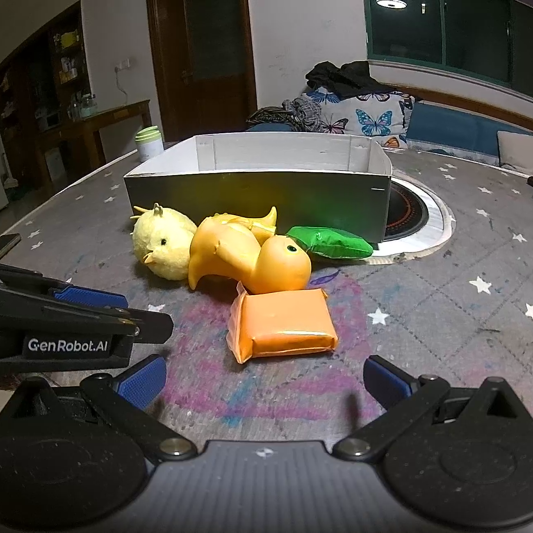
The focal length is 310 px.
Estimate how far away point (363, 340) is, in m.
0.196
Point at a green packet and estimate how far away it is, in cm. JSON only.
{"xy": [330, 242], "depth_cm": 24.2}
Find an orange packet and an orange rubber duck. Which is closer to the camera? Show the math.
Orange packet: pixel (285, 326), depth ≈ 18.4 cm
Orange rubber duck: pixel (248, 254), depth ≈ 21.3 cm
Depths: 18.4 < 21.3
Closer to the camera: orange packet
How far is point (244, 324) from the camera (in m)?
0.188
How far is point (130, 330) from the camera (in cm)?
11.2
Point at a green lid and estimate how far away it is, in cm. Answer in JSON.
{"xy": [149, 133], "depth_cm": 59.1}
